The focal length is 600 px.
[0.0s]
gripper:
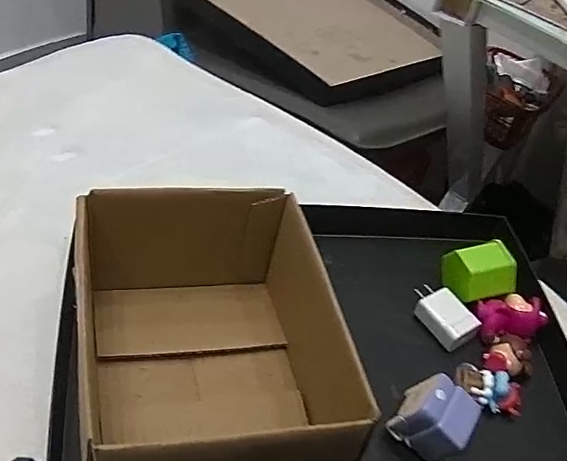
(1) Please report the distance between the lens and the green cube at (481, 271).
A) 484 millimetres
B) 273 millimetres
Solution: A
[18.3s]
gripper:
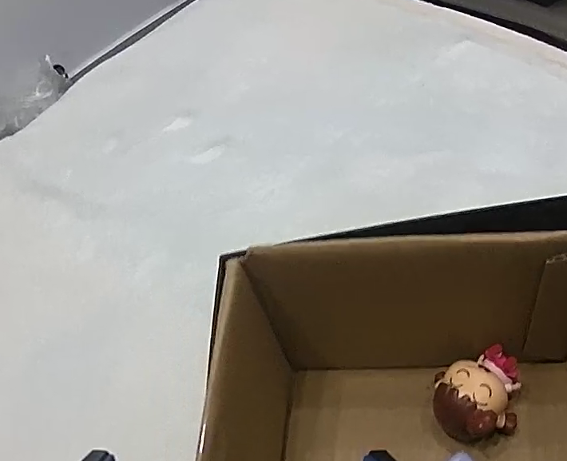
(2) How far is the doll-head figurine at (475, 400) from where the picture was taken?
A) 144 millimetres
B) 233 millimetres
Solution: B
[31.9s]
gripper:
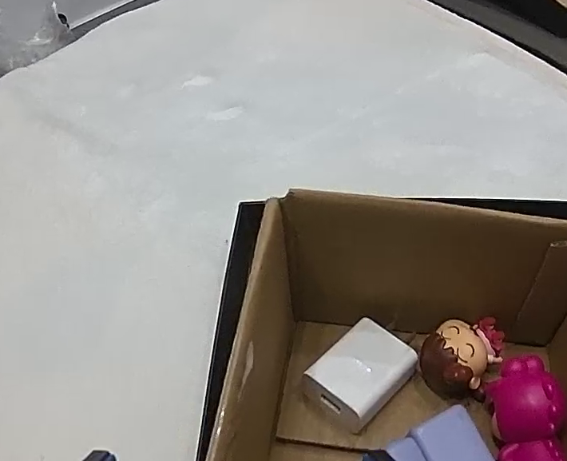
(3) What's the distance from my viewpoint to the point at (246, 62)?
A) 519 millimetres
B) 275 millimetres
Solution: A
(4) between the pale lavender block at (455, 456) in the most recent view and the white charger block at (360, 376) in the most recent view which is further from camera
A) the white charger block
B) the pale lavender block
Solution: A
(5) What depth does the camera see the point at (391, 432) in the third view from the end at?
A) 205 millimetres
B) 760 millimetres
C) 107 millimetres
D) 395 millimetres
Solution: D
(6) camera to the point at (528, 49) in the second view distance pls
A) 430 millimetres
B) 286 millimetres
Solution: A
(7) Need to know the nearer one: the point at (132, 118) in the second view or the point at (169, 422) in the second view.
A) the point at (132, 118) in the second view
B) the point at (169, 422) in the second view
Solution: B
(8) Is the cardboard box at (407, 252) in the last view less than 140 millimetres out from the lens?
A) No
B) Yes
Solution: A
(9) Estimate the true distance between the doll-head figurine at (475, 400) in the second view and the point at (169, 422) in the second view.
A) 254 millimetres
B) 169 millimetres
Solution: B
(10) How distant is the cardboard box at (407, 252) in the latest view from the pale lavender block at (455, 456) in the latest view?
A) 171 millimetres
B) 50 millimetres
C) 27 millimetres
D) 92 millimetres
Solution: D
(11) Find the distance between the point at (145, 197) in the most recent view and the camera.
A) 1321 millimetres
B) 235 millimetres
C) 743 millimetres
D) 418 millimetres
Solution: D
